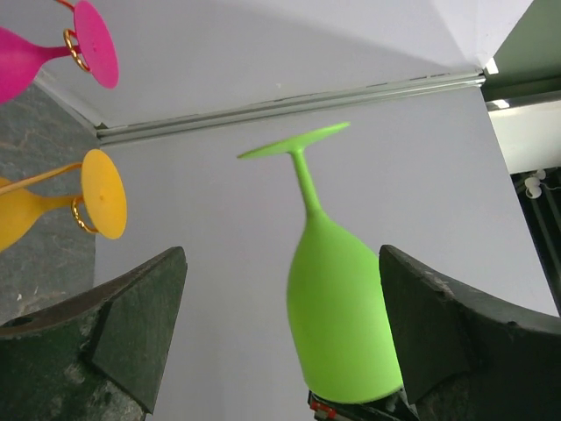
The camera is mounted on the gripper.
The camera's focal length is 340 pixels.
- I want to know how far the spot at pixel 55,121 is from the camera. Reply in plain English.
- Depth: 657 mm.
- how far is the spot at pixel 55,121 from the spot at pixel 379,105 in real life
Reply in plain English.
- approx 704 mm
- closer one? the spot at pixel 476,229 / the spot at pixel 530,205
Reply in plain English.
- I'd say the spot at pixel 476,229.
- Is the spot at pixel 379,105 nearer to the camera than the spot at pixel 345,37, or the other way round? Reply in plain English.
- I'd say the spot at pixel 345,37.
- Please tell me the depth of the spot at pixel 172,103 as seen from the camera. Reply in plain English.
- Roughly 775 mm from the viewpoint.
